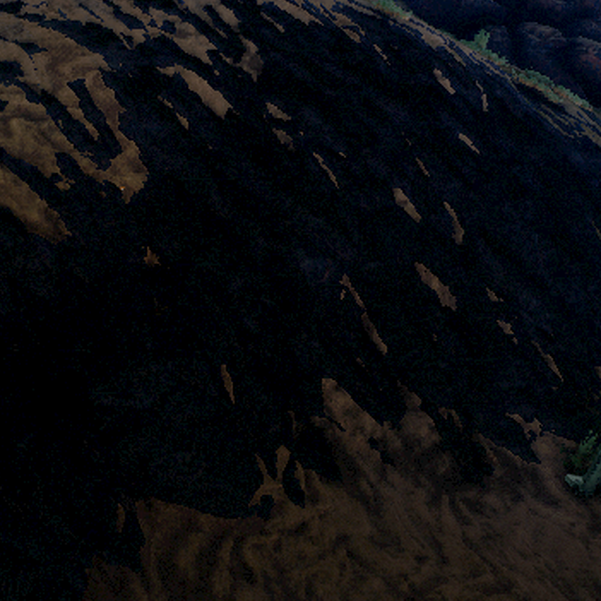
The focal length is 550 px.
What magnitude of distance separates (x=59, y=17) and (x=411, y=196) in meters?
4.43

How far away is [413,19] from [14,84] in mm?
8504

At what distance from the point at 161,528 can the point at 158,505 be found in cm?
15

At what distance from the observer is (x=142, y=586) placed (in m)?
2.68

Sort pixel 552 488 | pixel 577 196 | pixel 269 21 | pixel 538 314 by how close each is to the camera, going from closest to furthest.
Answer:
pixel 552 488, pixel 538 314, pixel 269 21, pixel 577 196

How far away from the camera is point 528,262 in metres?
7.82

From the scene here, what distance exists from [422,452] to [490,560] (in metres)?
1.01

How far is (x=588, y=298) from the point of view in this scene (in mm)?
8203

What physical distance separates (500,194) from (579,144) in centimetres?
389

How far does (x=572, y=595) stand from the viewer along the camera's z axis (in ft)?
12.5

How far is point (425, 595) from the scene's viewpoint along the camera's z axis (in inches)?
132

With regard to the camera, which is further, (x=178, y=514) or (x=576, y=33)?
(x=576, y=33)

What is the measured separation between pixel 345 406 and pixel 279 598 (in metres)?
1.83

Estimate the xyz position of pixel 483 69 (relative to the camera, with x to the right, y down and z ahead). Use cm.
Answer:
(304, -383, 1070)

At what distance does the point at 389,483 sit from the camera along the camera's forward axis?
4.18m

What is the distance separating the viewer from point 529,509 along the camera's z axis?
468 cm

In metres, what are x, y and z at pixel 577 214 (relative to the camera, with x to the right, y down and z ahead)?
(4.21, -1.20, 9.48)

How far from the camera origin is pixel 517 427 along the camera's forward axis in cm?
554

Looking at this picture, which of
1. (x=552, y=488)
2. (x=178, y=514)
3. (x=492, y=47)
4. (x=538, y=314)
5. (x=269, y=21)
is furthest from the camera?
(x=492, y=47)

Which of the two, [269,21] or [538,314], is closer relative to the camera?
[538,314]

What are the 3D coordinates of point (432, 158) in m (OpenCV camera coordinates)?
(1.69, -1.81, 8.05)

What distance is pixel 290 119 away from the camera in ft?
22.4

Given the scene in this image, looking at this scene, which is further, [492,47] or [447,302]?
[492,47]
